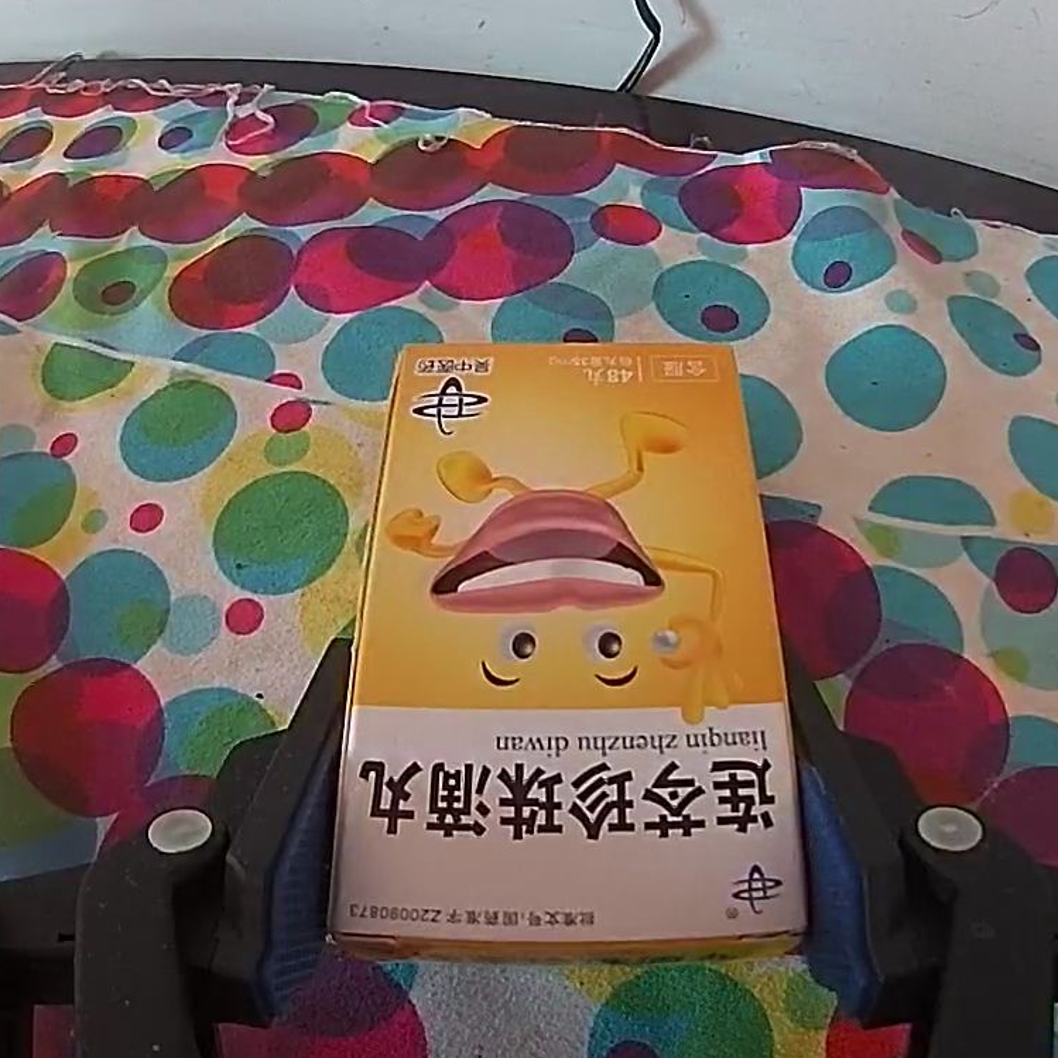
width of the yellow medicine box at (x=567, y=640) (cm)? 5.4 cm
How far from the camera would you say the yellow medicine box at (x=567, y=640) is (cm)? 10.4 cm
